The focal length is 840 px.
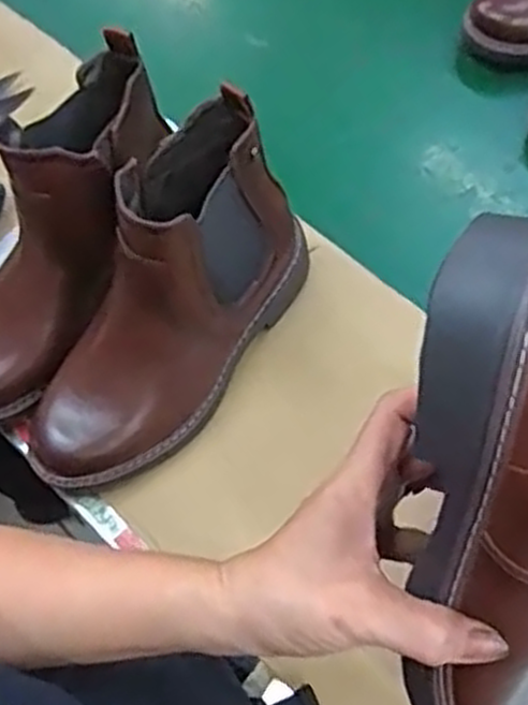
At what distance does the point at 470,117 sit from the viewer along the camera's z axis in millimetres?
709

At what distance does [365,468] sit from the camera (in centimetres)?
35.3

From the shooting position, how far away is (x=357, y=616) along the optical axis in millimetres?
324

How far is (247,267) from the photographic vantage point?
0.53 meters

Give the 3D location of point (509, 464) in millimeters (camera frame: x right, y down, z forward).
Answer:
(86, 39, 290)

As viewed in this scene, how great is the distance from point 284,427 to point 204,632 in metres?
0.22

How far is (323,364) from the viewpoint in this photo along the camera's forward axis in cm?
57.0

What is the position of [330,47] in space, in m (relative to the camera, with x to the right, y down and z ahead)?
(0.060, -0.271, 0.752)

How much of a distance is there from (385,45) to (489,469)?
0.55m

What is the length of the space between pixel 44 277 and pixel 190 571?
0.27 m

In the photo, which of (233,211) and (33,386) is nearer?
(233,211)

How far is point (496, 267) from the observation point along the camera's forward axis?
0.28 metres

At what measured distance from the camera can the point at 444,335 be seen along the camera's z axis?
0.28 m

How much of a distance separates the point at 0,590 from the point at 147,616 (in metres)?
0.06

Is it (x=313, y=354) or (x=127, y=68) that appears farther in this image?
(x=313, y=354)

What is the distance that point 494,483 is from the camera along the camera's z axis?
11.67 inches

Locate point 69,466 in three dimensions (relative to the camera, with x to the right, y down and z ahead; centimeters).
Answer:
(-12.3, 7.3, 53.4)

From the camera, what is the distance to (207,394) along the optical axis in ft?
1.80

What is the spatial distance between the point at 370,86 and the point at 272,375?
1.017ft

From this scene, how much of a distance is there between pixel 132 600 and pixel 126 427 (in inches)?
7.67

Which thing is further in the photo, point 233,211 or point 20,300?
point 20,300
